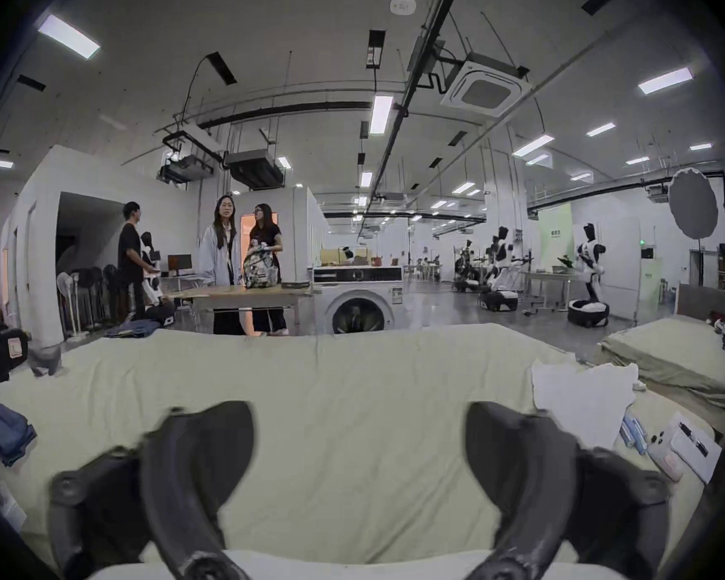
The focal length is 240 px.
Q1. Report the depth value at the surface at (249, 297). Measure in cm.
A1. 130 cm

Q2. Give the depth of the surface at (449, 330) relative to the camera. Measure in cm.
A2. 98 cm

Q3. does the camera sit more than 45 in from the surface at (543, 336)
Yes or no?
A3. yes

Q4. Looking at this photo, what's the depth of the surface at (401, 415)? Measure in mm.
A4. 428 mm

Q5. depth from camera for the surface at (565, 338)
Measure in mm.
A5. 2297 mm

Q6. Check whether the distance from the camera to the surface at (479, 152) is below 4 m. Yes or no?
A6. no

